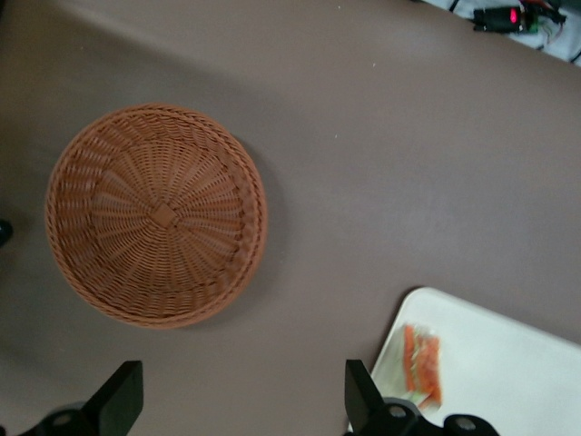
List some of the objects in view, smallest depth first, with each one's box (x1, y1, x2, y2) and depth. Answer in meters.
1. black electronic device: [473, 6, 537, 34], 0.475 m
2. brown wicker basket: [45, 104, 267, 329], 0.490 m
3. white tray: [371, 288, 581, 436], 0.518 m

